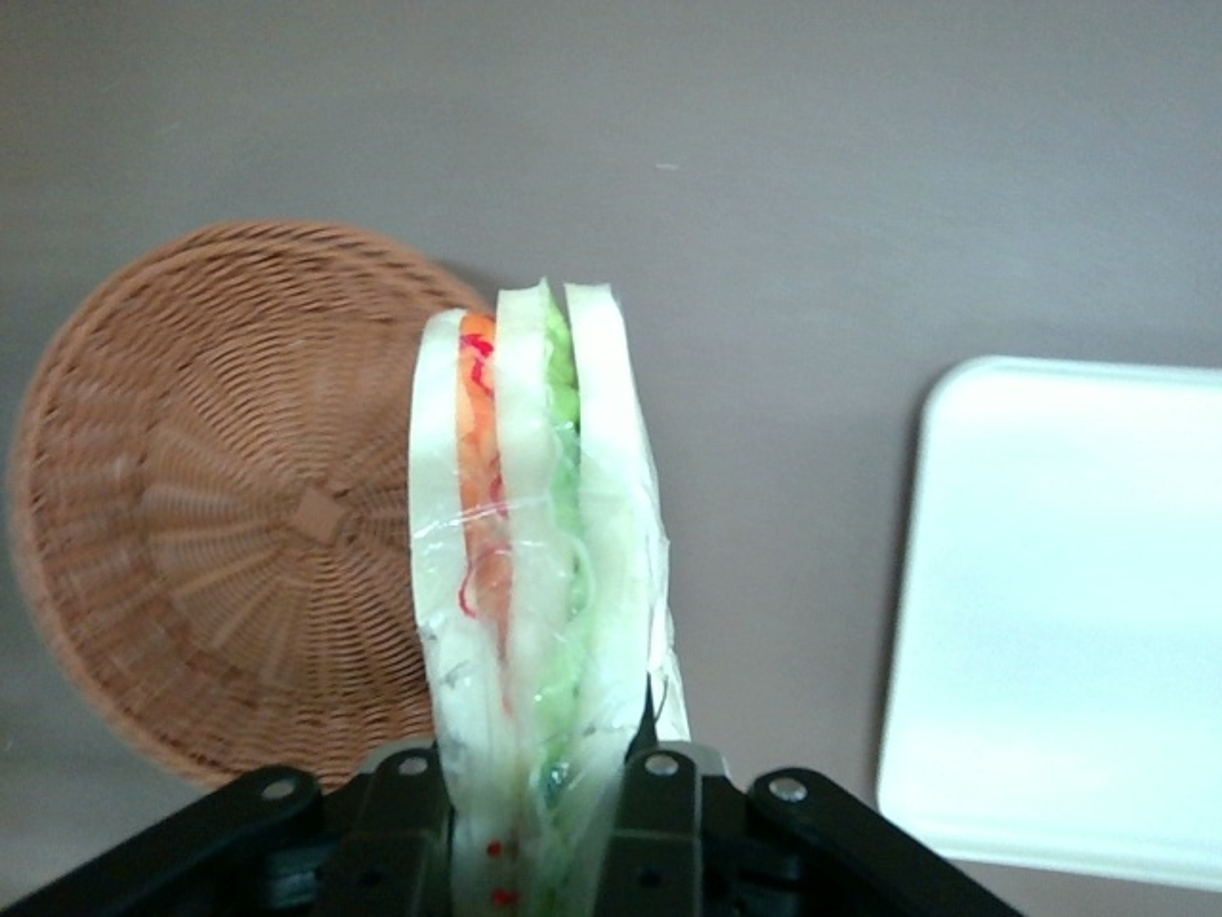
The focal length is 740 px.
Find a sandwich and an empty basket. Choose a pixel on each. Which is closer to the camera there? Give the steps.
Sandwich: at (539, 574), depth ≈ 13.0 cm
Empty basket: at (230, 554), depth ≈ 40.2 cm
Comparison: 13.0 < 40.2
Closer to the camera: sandwich
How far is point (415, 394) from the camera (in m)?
0.154
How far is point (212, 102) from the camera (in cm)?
38.7
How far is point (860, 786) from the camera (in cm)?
40.5
